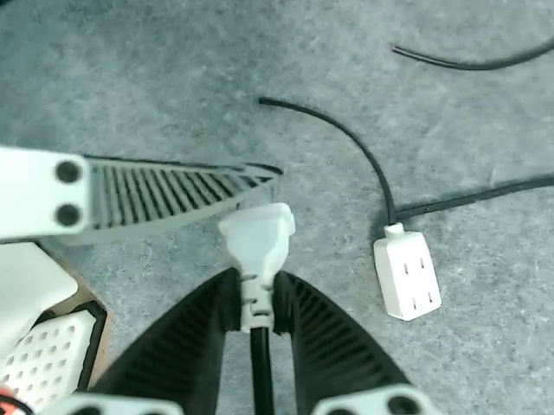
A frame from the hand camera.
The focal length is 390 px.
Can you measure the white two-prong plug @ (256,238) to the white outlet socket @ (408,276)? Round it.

roughly 12 cm

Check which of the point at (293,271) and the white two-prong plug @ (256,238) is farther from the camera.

the point at (293,271)

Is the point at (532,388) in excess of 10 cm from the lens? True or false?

true

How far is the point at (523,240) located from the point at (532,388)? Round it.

roughly 10 cm

